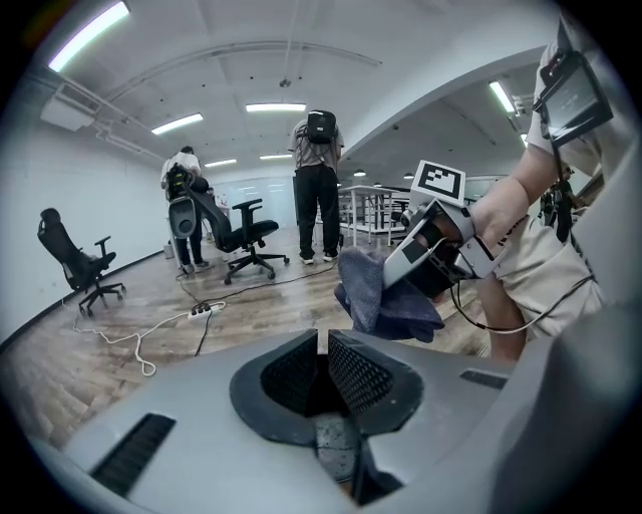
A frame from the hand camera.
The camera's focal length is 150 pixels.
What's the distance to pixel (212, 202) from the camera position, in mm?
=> 1199 millimetres
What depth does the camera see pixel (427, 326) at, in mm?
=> 156 millimetres
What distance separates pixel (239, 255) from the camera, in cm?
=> 203.2 centimetres
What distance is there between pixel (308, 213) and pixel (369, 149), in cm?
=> 401.1 centimetres
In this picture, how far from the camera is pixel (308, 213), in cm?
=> 148.6 centimetres
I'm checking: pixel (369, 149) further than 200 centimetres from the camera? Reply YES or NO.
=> YES
